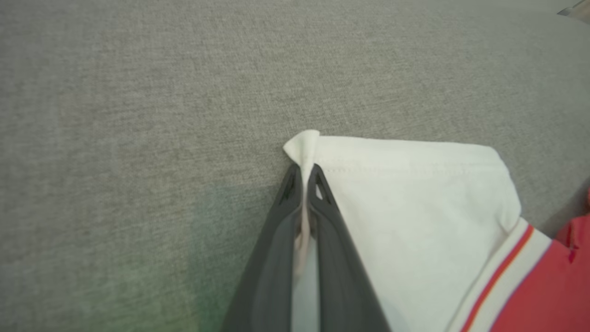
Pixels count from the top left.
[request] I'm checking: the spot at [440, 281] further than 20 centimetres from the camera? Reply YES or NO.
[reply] NO
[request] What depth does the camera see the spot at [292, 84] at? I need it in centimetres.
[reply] 10.5 centimetres
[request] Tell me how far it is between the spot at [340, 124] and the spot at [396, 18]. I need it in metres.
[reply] 0.098 metres
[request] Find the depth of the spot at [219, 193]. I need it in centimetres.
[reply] 8.2 centimetres
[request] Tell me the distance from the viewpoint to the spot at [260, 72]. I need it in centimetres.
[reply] 10.4 centimetres
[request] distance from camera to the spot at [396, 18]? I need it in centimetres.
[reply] 14.6 centimetres
